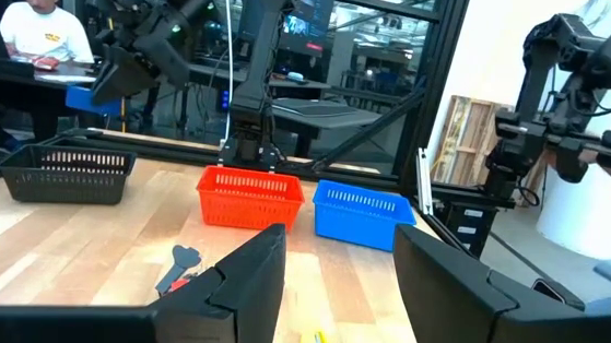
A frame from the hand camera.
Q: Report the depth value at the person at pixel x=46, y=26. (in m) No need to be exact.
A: ~1.86 metres
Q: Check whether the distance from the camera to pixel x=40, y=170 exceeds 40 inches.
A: No
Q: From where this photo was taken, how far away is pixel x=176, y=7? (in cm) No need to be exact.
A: ~44 centimetres
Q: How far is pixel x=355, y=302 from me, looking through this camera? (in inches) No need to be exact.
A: ~16 inches
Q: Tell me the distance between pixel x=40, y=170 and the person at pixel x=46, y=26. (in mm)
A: ~1889 millimetres
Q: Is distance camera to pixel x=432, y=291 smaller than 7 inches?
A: Yes
